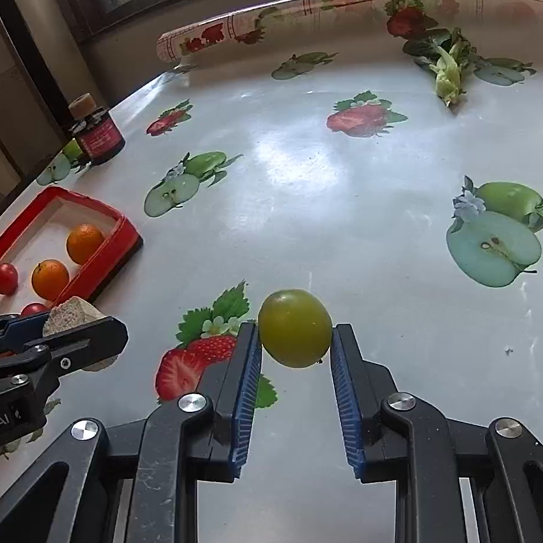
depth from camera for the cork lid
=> 0.374 meters
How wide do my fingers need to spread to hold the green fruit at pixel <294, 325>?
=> 0.024 meters
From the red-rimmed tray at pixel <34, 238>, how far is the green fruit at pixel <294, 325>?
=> 0.385 meters
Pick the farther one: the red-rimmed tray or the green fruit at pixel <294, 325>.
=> The red-rimmed tray
